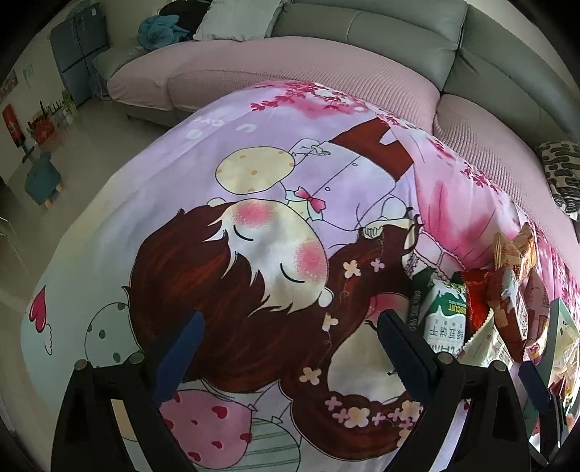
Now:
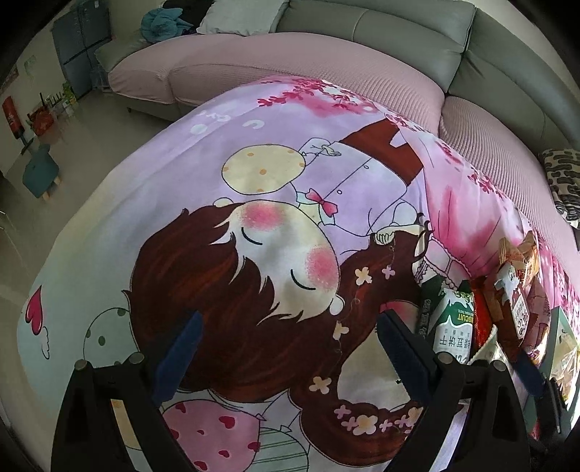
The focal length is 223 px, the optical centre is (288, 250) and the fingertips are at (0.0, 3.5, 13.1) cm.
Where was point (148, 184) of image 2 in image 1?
[147, 187]
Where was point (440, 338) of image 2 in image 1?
[430, 328]
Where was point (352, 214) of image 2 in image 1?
[341, 210]
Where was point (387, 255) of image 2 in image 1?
[376, 248]
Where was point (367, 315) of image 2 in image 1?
[356, 307]
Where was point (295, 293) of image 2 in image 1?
[284, 286]
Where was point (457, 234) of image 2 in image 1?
[449, 226]
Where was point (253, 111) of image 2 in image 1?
[246, 115]
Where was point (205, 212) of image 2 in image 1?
[200, 211]
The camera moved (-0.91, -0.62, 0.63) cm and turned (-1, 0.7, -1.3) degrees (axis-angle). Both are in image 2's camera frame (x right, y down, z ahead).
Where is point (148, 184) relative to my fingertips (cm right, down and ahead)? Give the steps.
Same point in image 1: (147, 187)
Lens distortion: too large to triangulate
Depth by eye ≈ 16.3 cm
Right of the camera ≈ -12.4 cm
Down from the camera ≈ -5.8 cm
From the fingertips = (right, down, depth) − fingertips = (-12.4, -5.8, 16.3) − (0.0, 3.5, 13.1) = (-12.4, -9.3, 3.2) cm
Is that point where the fingertips would close? no
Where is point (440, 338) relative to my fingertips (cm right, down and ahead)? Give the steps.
Same point in image 1: (430, 328)
Lens distortion: too large to triangulate
Depth by eye ≈ 10.7 cm
Right of the camera ≈ 9.4 cm
Down from the camera ≈ 5.5 cm
From the fingertips = (right, down, depth) − fingertips = (9.4, 5.5, 10.7) − (0.0, 3.5, 13.1) = (9.4, 2.0, -2.4) cm
Is that point where the fingertips would close? no
